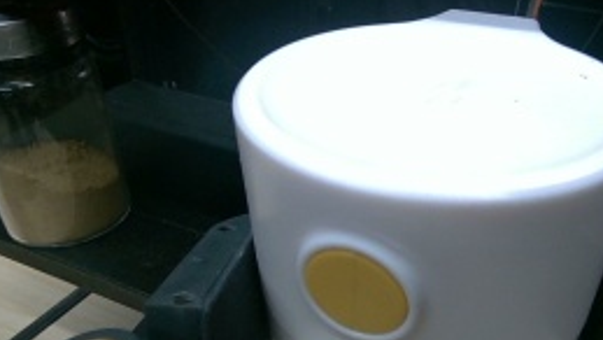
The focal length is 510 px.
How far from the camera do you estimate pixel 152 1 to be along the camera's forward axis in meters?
1.749

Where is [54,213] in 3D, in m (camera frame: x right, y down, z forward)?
(-0.112, 0.021, 0.251)

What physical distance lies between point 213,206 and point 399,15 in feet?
4.882

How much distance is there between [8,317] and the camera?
432 millimetres

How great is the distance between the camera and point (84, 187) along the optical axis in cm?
25.4

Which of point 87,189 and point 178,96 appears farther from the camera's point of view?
point 178,96

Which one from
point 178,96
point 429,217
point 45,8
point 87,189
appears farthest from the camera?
point 178,96

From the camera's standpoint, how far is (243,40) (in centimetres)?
176.9

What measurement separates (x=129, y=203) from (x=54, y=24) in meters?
0.098

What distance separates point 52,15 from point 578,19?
5.720 feet

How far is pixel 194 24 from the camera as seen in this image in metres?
1.788

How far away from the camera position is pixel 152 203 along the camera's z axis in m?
0.293

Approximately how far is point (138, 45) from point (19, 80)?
0.787 ft

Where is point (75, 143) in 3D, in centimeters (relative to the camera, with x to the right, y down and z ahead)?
(-10.0, -1.1, 24.6)

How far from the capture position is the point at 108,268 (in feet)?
0.806

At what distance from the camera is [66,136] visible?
0.795ft

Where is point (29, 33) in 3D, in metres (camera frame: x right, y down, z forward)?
(-0.105, -0.053, 0.221)

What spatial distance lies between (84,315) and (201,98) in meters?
0.199

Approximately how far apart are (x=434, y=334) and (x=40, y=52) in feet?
0.711

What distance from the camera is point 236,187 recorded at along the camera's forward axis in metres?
0.306

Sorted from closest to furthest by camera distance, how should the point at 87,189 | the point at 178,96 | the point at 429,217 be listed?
1. the point at 429,217
2. the point at 87,189
3. the point at 178,96
